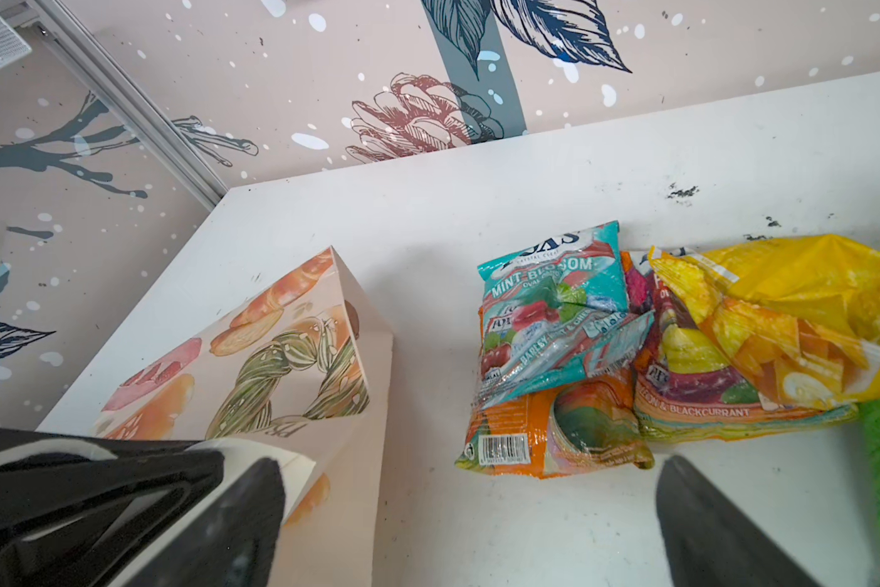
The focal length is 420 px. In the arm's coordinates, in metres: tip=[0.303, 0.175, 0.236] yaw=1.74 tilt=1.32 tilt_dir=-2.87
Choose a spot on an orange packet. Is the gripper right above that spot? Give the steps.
Orange packet: pixel (549, 438)
Where the gripper would land: below the image
Gap right in the image ~ -0.012 m
Gap up in the image ~ 0.084 m
Image right, in the arm's axes = (cos(yaw), sin(yaw)) = (cos(1.74), sin(1.74)) = (-0.168, 0.986)
Image up, in the arm's axes = (-sin(yaw), cos(yaw)) = (-0.986, -0.168)
Move = gap right * image right + gap up * image up = -0.012 * (-0.168, 0.986) + 0.084 * (-0.986, -0.168) = (-0.081, -0.026) m
Goal = tip + move = (0.303, 0.175) + (-0.081, -0.026) = (0.222, 0.149) m
Length of the move = sqrt((-0.081)**2 + (-0.026)**2) = 0.085 m
Lined up (within 0.02 m)? 0.085 >= 0.02, so no
